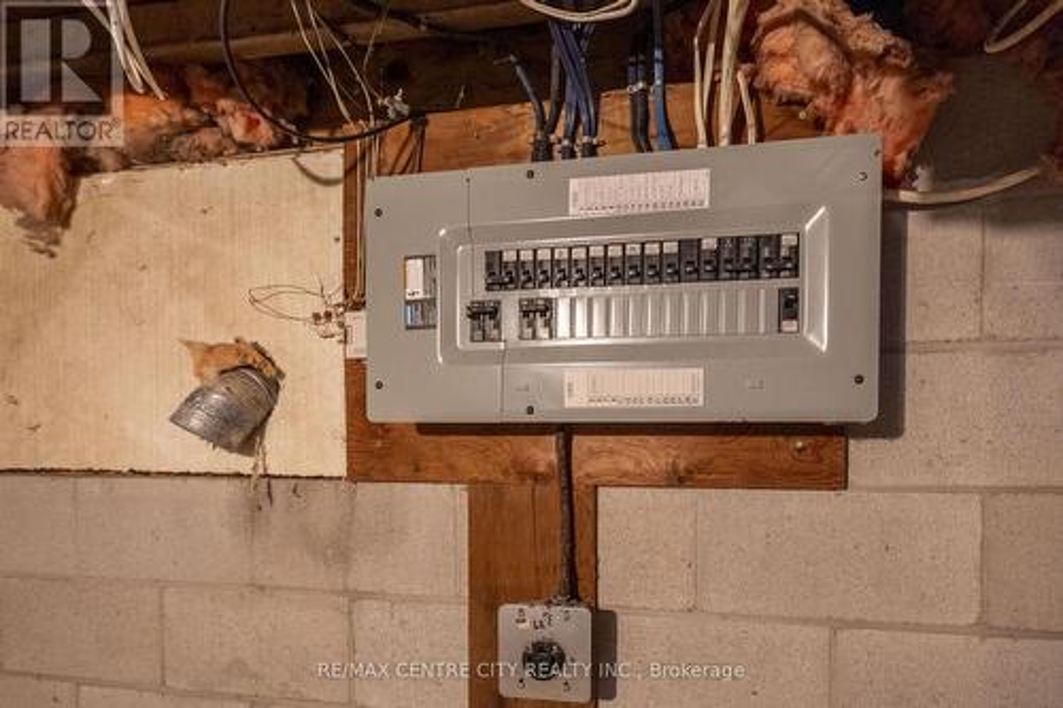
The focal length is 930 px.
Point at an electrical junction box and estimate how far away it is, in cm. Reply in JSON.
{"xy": [630, 290], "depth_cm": 127.7}
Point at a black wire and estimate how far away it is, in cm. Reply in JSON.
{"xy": [566, 517], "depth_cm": 137.1}
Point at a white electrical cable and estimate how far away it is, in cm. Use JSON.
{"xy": [964, 190], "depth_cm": 125.3}
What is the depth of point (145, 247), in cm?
157.3
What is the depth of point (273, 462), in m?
1.510
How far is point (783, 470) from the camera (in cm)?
131.5
